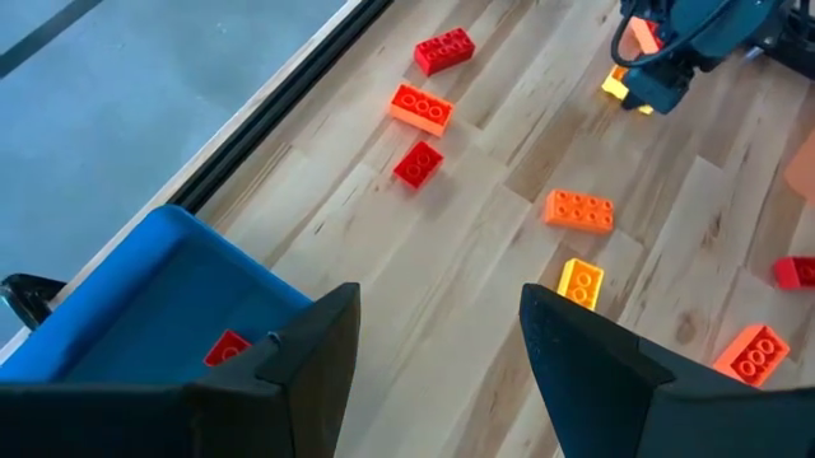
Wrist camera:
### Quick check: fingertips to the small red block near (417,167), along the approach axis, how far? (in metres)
0.320 m

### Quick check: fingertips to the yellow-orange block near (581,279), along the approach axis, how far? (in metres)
0.268 m

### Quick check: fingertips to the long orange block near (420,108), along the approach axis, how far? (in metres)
0.371 m

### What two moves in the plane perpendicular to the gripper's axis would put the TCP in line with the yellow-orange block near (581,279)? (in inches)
6.2 in to the right; 4.9 in down

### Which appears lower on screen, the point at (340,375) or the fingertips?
the point at (340,375)

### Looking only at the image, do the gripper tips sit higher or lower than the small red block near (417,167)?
lower

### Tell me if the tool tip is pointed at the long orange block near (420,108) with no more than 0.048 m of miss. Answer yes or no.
yes

